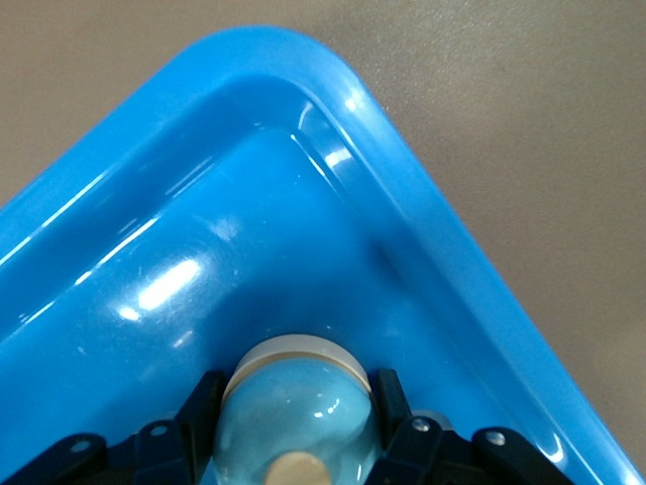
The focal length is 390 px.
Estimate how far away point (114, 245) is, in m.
0.141
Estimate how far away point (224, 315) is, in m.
0.148
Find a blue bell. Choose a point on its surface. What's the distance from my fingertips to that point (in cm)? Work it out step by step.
Where the fingertips would meet: at (299, 386), depth ≈ 16.4 cm
Blue bell: at (298, 409), depth ≈ 11.9 cm
Ahead = object depth - fingertip depth = 11.9 - 16.4 = -4.5 cm
Right of the fingertips ≈ 0.3 cm
Down from the fingertips ≈ -0.9 cm
Straight-line distance = √(ahead² + right² + down²) = √((-4.5)² + 0.3² + (-0.9)²) = 4.6 cm
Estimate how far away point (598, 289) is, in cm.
15.0
